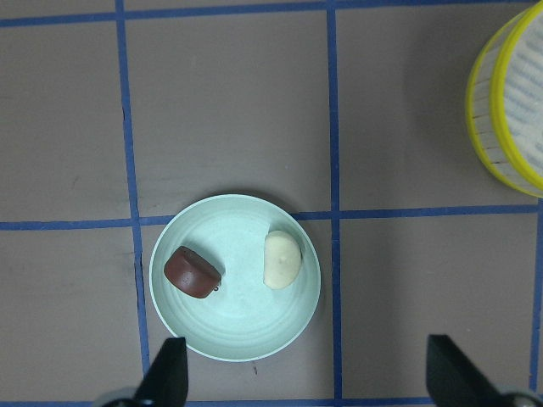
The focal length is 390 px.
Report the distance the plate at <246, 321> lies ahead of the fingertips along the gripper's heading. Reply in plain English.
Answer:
In the pointing direction, the distance still to close between the jaws and the plate at <246, 321> is 31.1 centimetres.
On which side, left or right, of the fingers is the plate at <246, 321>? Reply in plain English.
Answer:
Relative to the gripper, the plate at <246, 321> is on the left.
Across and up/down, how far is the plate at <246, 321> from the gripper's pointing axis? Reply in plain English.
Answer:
In the gripper's own frame, pointing the fingers straight at the plate at <246, 321> calls for a shift of 4.6 centimetres left and 12.0 centimetres down.
